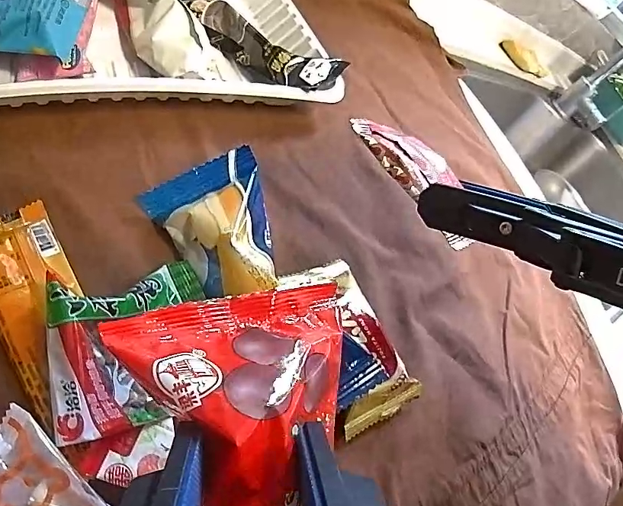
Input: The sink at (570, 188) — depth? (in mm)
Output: about 943 mm
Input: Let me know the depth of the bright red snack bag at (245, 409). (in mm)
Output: about 109 mm
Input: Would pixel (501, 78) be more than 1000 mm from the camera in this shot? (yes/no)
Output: no
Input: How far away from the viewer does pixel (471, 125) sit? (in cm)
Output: about 46 cm
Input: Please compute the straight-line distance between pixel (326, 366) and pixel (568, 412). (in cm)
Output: about 28 cm
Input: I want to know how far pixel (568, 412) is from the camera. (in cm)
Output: about 31 cm
